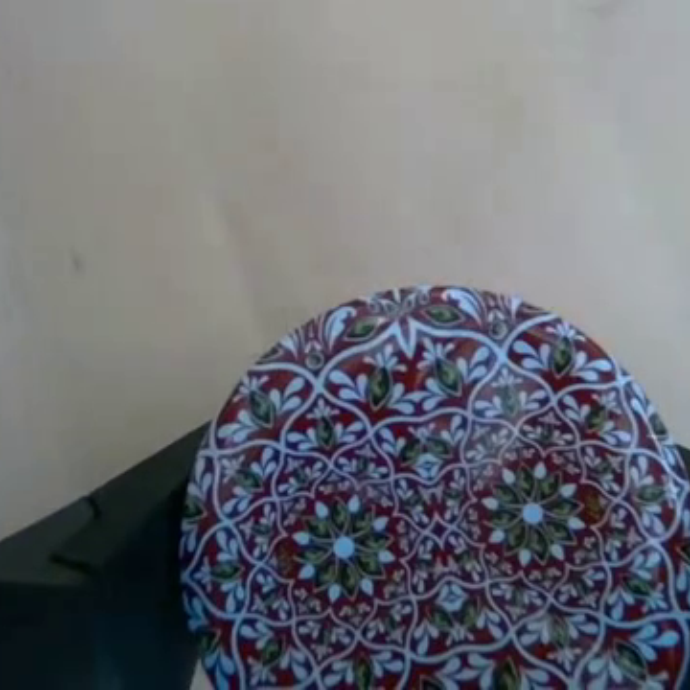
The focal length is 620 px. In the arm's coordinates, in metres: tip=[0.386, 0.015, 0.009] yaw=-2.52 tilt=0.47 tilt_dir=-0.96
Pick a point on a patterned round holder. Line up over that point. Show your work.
Patterned round holder: at (441, 487)
Where the gripper would land: (428, 447)
Offset right in the picture ≈ -0.002 m
Offset up in the picture ≈ -0.002 m
Picture right, in the arm's axes = (cos(yaw), sin(yaw)) = (cos(-2.52), sin(-2.52)) = (-0.813, -0.582)
Picture up, in the arm's axes = (-sin(yaw), cos(yaw)) = (0.582, -0.813)
Move = offset right × picture right + offset up × picture up = -0.002 × (-0.813, -0.582) + (-0.002) × (0.582, -0.813) = (0.000, 0.003) m
Goal = tip + move = (0.386, 0.015) + (0.000, 0.003) = (0.386, 0.018) m
Distance to move = √(0.000² + 0.003²) = 0.003 m
Lined up already (within 0.02 m)? 0.003 < 0.02, so yes
